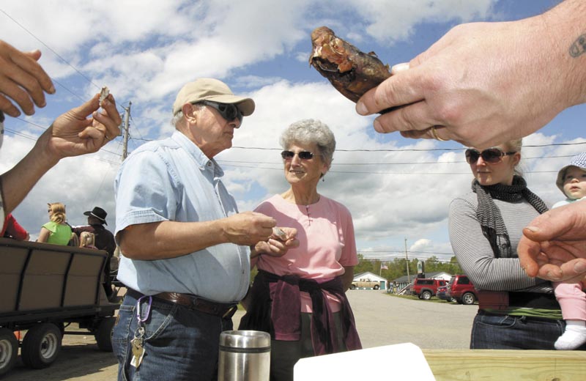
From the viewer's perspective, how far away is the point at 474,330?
244 cm

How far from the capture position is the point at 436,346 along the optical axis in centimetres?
891

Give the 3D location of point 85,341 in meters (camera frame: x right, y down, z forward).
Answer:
(-3.99, 2.89, 8.89)

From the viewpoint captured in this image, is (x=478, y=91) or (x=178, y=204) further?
(x=178, y=204)

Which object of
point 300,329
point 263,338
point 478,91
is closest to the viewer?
point 478,91

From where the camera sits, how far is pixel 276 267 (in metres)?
2.84

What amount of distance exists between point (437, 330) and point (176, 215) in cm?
1096

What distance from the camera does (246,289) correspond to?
2477 mm

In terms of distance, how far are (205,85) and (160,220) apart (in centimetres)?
105

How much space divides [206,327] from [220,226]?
1.64 feet

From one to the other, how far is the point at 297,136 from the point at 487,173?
1.25 metres

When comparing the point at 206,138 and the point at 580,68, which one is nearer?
the point at 580,68

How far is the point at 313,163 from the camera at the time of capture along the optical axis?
3211mm

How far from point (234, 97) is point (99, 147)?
0.86 meters

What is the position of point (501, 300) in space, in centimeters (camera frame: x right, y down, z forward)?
(105, 55, 234)

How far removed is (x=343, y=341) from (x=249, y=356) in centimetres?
133

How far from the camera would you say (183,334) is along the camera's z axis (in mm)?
2104

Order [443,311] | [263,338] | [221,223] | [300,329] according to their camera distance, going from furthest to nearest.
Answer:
[443,311] > [300,329] > [221,223] > [263,338]

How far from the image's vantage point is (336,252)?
296 cm

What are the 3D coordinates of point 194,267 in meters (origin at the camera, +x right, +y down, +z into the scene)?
(-0.47, 0.36, 2.20)

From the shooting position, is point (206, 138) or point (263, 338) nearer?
point (263, 338)

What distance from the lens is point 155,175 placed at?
2.18 meters

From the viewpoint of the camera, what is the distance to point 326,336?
8.43 feet
